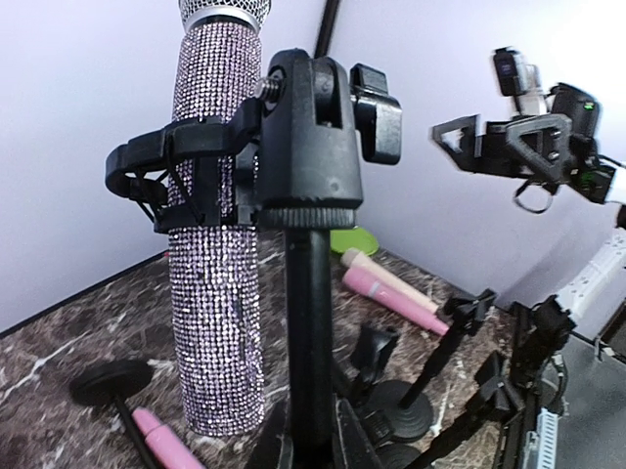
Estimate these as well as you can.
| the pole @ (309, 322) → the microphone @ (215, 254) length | 6.6 centimeters |
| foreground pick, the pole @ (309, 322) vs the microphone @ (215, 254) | The pole |
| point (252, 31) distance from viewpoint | 14.2 centimeters |
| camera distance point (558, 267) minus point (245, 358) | 53.6 centimeters |
